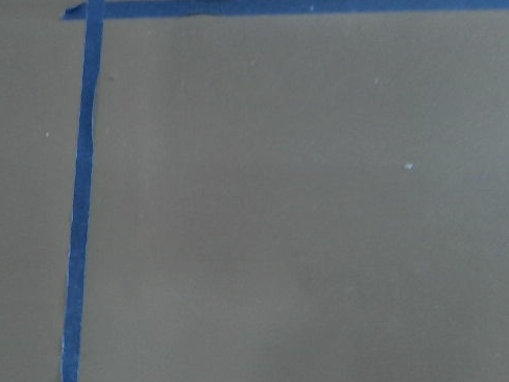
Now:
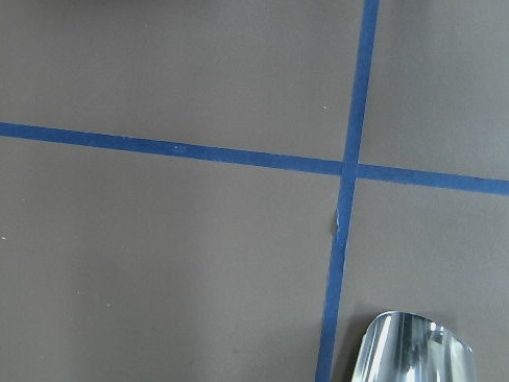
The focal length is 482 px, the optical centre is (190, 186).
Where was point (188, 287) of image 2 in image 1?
out of view
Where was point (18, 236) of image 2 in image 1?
[423, 166]
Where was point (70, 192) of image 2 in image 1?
[508, 89]
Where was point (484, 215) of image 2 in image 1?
out of view
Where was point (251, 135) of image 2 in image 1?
out of view
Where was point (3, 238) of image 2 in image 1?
[398, 171]
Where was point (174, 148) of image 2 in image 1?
out of view
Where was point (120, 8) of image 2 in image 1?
out of view
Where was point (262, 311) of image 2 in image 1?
out of view
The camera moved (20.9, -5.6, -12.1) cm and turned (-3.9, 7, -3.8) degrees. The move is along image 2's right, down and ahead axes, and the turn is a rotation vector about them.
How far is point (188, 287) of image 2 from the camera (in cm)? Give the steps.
Same point in image 1: out of view, so can't triangulate
Estimated depth ≈ 34.9 cm
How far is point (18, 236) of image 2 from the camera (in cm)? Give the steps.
Same point in image 1: (423, 166)
Lens distortion: small
With the camera's turn undone = (423, 166) rotated by (3.9, -7, 3.8) degrees = (357, 148)
Parallax in x = 357 - 18 = 339 px
Pixels from centre = 357 - 190 = 167 px
Depth = (focal length · move right - pixels from centre · move ahead) / parallax = (482 · 20.9 - 167 · (-12.1)) / 339 = (10073.8 - (-2020.7)) / 339 = 12094.5 / 339 = 35.7 cm
